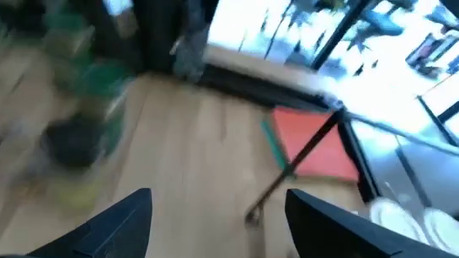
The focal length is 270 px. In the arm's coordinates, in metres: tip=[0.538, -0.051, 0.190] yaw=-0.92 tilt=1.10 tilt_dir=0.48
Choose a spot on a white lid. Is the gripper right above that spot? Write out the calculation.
White lid: at (388, 215)
Where the gripper would land: below the image
Offset right in the image ≈ 0.144 m
Offset up in the image ≈ 0.035 m
Image right, in the arm's axes = (cos(yaw), sin(yaw)) = (cos(-0.92), sin(-0.92)) = (0.606, -0.796)
Image up, in the arm's axes = (-sin(yaw), cos(yaw)) = (0.796, 0.606)
Move = offset right × image right + offset up × image up = 0.144 × (0.606, -0.796) + 0.035 × (0.796, 0.606) = (0.115, -0.093) m
New position = tip + move = (0.538, -0.051) + (0.115, -0.093) = (0.653, -0.144) m
Distance to move = √(0.115² + (-0.093)²) = 0.148 m
Lined up (within 0.02 m)? 0.148 ≥ 0.02, so no
